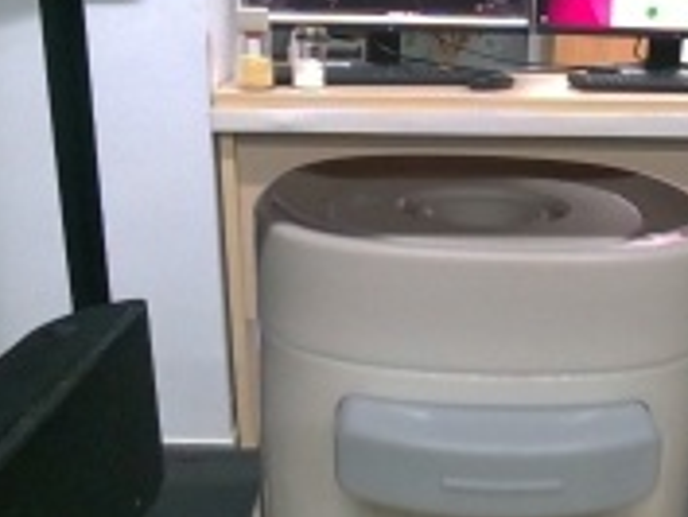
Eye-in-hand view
distance camera to the spot at x=21, y=180 - 1.5 m
the spot at x=126, y=99 distance from lens - 1.5 m
the spot at x=588, y=149 distance to camera - 1.5 m
camera proximity the spot at x=266, y=48 vs the spot at x=79, y=227 - The spot at x=79, y=227
Euclidean the spot at x=79, y=227–the spot at x=134, y=176 - 1.2 m
depth of the spot at x=134, y=176 - 1.5 m
